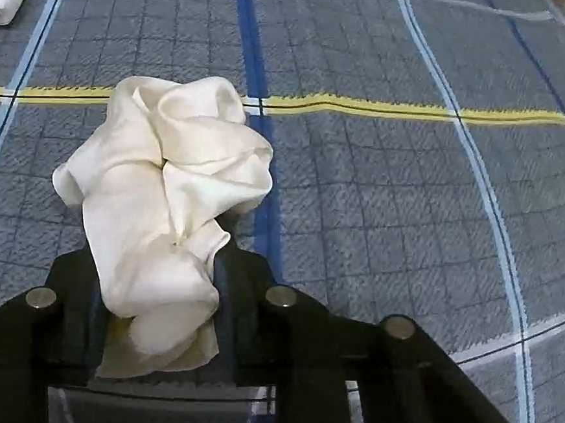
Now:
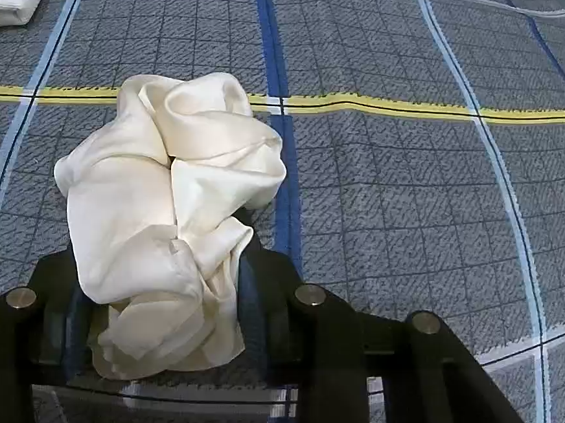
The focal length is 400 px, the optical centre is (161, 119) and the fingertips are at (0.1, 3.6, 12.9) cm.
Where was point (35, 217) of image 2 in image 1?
[16, 217]
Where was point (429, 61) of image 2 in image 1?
[409, 63]
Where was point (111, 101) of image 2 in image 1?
[90, 101]
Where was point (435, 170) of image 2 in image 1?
[414, 170]
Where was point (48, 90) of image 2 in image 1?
[28, 90]
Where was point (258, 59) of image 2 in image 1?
[238, 60]
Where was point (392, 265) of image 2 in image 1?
[371, 263]
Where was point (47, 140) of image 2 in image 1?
[28, 140]
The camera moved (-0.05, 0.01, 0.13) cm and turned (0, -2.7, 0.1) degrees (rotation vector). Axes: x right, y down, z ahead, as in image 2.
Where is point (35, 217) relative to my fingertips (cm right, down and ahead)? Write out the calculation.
In image 1: (16, 217)
Lens distortion: too large to triangulate
Estimated depth ≈ 13.0 cm
Right of the camera ≈ -4.3 cm
Down from the camera ≈ 3.4 cm
Offset = (right, down, depth) - fingertips = (-4.3, 3.4, 13.0) - (0.1, 3.6, 12.9) = (-4.4, -0.2, 0.1) cm
Between the fingers? maybe
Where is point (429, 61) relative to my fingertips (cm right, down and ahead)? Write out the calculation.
In image 1: (409, 63)
Lens distortion: too large to triangulate
Estimated depth ≈ 17.0 cm
Right of the camera ≈ 13.8 cm
Down from the camera ≈ -3.0 cm
Offset = (right, down, depth) - fingertips = (13.8, -3.0, 17.0) - (0.1, 3.6, 12.9) = (13.7, -6.6, 4.1) cm
Between the fingers? no
